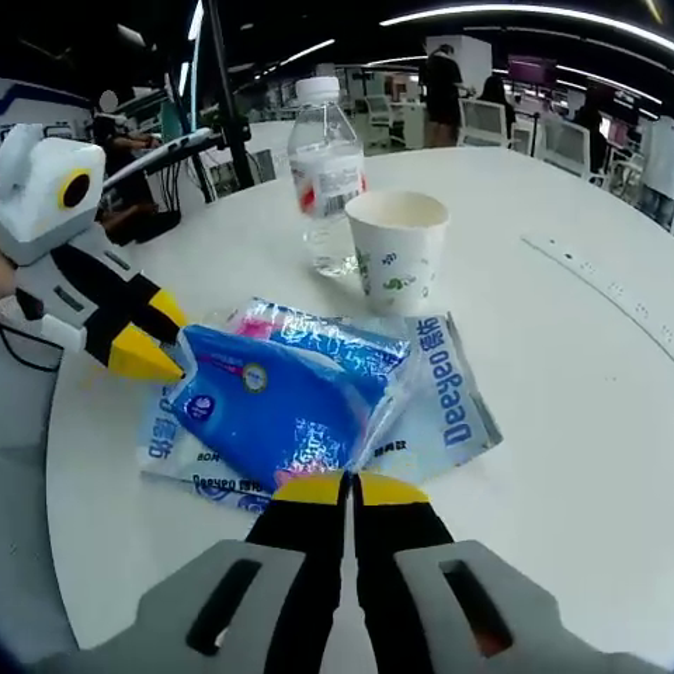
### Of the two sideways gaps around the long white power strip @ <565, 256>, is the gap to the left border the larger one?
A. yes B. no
A. yes

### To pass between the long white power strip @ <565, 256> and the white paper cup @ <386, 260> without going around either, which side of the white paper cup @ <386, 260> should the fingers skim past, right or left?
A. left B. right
B. right

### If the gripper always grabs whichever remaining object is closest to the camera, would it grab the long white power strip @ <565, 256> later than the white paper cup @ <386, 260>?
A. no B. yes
B. yes

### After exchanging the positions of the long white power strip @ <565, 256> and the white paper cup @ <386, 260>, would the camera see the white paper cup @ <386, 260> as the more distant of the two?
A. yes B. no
A. yes

